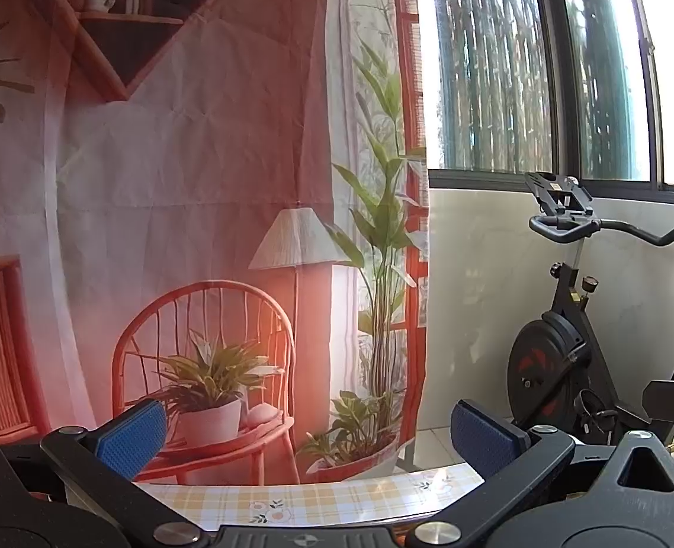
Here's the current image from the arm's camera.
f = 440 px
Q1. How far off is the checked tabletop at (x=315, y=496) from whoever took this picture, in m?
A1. 0.646 m

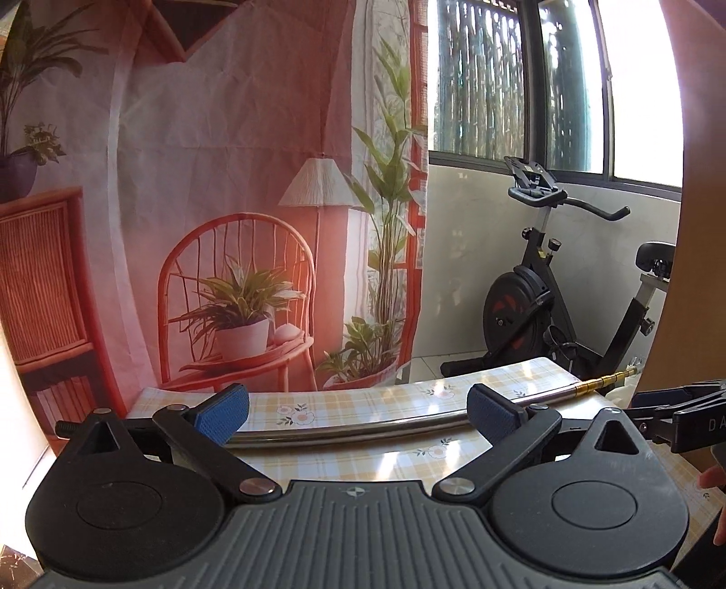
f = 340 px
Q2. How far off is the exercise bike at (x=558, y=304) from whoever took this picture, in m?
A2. 1.132 m

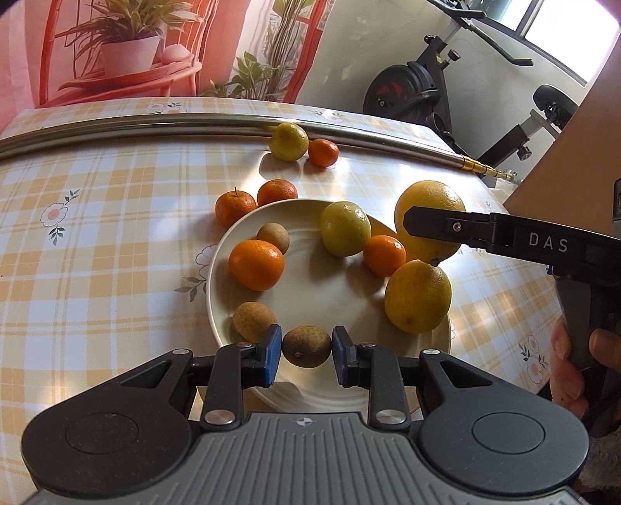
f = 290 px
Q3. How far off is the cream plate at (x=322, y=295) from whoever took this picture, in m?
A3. 0.230 m

